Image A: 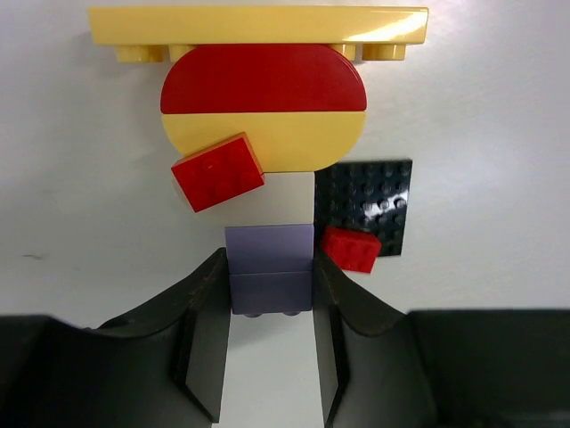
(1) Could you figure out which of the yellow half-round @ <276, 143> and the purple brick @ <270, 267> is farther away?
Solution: The purple brick.
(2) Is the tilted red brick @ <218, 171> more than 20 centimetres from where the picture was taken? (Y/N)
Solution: N.
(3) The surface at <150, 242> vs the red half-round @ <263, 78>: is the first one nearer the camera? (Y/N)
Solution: N.
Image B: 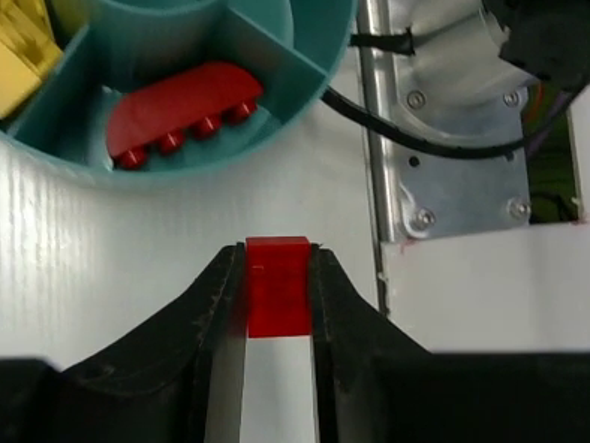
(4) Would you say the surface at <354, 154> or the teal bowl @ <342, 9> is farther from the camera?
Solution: The surface at <354, 154>.
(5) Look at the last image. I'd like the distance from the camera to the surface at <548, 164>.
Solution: 33.7 centimetres.
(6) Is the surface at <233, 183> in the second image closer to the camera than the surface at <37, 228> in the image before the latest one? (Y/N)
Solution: N.
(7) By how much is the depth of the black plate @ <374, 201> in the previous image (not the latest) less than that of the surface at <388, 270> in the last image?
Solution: 14.8 centimetres.
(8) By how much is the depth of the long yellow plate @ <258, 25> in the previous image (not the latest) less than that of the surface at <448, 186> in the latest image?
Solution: 21.2 centimetres.
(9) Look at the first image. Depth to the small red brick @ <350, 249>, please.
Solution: 15.3 centimetres.
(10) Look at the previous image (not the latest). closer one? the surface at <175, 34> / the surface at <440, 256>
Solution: The surface at <175, 34>.
